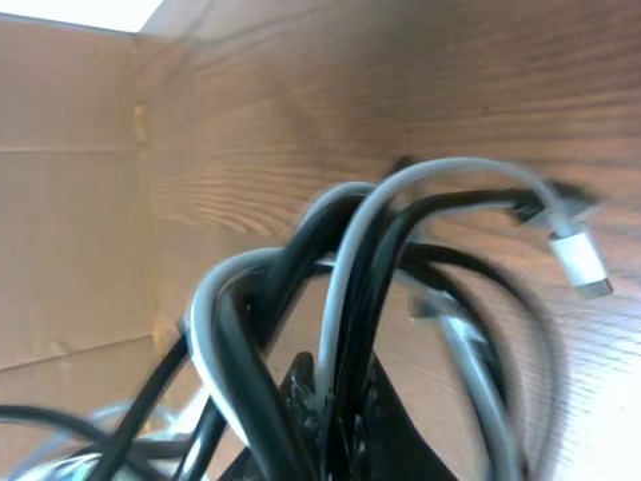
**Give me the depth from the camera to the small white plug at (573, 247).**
roughly 21.0 cm

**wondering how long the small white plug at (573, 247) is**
roughly 3.1 cm

